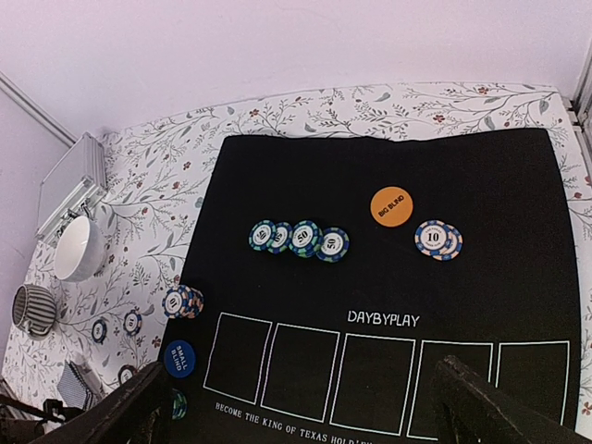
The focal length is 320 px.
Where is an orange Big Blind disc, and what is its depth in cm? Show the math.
Position in the image: (391, 205)
Edges: (371, 207), (413, 207)
Apparent size = 413 - 371 = 42 px
Actual size ≈ 4.7 cm
Depth = focal length × actual size / apparent size = 320 × 4.7 / 42 = 35.8 cm
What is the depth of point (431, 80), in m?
0.41
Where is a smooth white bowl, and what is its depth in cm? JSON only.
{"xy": [83, 254], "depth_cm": 42.0}
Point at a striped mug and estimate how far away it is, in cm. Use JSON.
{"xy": [33, 305], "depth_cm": 42.9}
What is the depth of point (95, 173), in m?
0.57
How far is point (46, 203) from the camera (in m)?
0.57
